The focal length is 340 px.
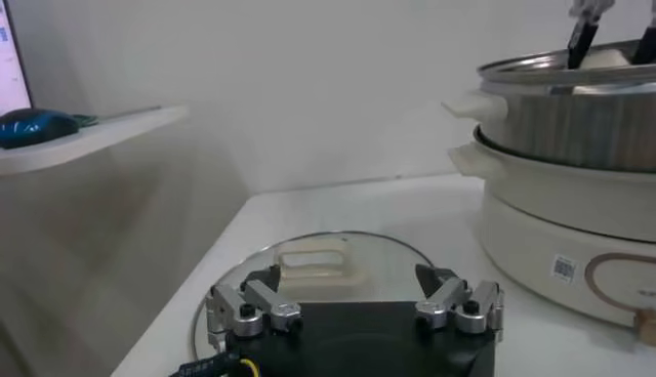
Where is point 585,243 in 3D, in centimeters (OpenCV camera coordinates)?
(21.2, 4.1, 27.6)

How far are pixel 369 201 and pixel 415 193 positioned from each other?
87 mm

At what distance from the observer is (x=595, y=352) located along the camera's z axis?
0.889 ft

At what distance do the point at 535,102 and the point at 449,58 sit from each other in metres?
0.393

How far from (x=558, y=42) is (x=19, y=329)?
152.3 centimetres

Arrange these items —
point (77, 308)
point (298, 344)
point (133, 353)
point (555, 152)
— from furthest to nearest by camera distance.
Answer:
point (77, 308) → point (133, 353) → point (555, 152) → point (298, 344)

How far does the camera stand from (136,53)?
666 millimetres

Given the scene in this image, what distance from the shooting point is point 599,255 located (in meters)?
0.271

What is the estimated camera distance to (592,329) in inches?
11.46

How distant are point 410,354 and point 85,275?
40.36 inches

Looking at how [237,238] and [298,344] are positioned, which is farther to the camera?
[237,238]

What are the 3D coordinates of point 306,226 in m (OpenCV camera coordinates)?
(-0.035, 0.055, 0.568)

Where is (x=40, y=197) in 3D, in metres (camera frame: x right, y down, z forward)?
(-0.696, 0.007, 0.811)

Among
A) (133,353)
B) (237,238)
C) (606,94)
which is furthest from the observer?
(237,238)

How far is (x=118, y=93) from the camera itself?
2.296ft

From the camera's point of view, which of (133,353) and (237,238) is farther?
(237,238)

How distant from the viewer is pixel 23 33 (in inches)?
26.33

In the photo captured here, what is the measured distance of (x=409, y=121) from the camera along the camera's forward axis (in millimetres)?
670

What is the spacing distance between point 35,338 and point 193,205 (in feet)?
2.346

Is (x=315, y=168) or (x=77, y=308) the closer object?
(x=315, y=168)

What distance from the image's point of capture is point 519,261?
337 mm

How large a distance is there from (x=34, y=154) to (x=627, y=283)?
0.527 meters

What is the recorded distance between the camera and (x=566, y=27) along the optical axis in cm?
58.6
